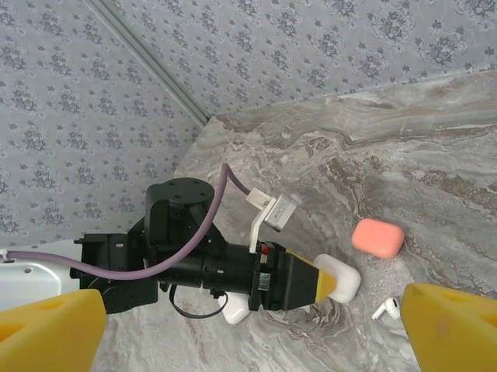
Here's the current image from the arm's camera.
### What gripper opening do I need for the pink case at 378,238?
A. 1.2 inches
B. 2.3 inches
B

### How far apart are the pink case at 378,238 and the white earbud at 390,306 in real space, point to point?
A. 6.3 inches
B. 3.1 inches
B

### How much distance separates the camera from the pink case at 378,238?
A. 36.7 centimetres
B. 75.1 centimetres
A

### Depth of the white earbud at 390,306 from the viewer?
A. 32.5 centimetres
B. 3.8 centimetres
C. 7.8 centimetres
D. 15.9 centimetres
A

